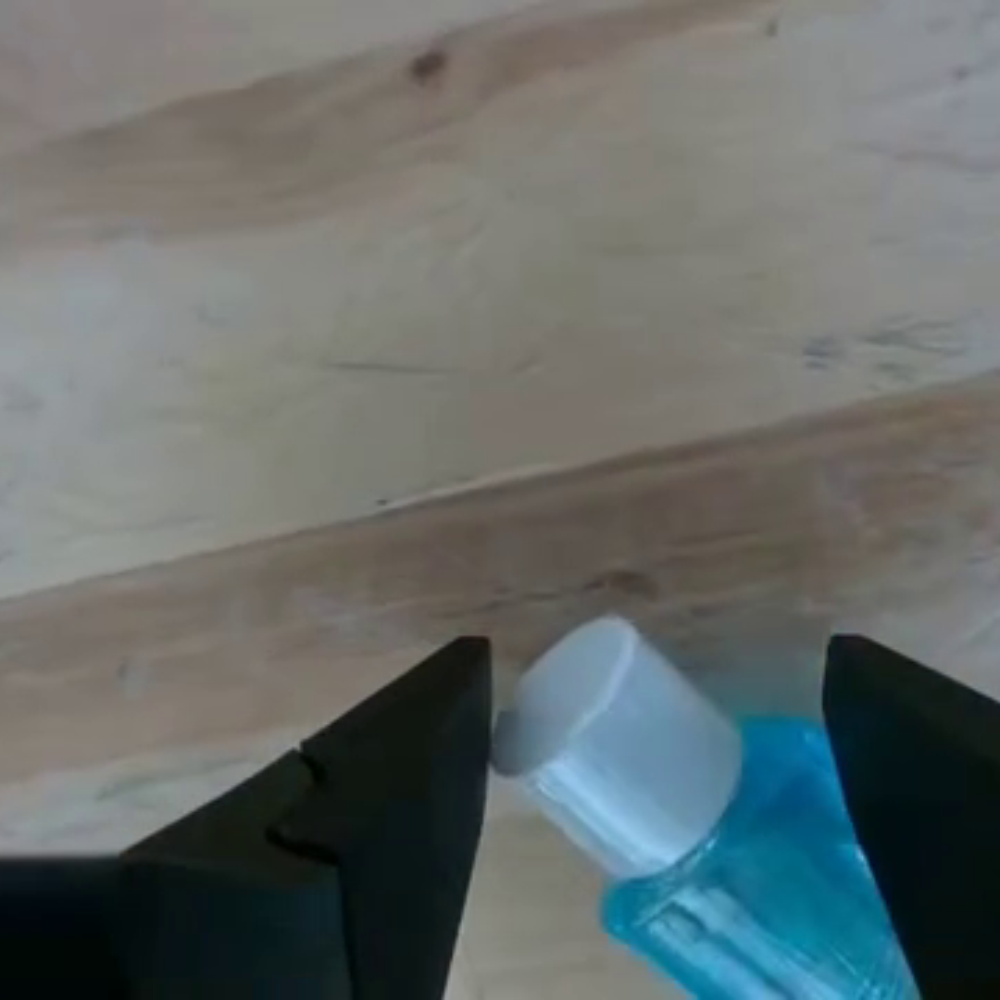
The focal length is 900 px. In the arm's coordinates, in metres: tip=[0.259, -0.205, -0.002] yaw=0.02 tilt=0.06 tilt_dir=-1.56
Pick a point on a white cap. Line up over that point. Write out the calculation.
White cap: at (615, 745)
Going straight down, the gripper lands at: (654, 665)
Gap right in the image ≈ -0.005 m
Gap up in the image ≈ -0.002 m
Image right, in the arm's axes = (cos(yaw), sin(yaw)) = (cos(0.02), sin(0.02)) = (1.000, 0.020)
Image up, in the arm's axes = (-sin(yaw), cos(yaw)) = (-0.020, 1.000)
Move = gap right * image right + gap up * image up = -0.005 * (1.000, 0.020) + (-0.002) * (-0.020, 1.000) = (-0.005, -0.002) m
Target = tip + move = (0.259, -0.205) + (-0.005, -0.002) = (0.254, -0.207) m
Distance to move = sqrt((-0.005)^2 + (-0.002)^2) = 0.005 m
Lined up before moving (within 0.02 m)? 0.005 < 0.02, so yes
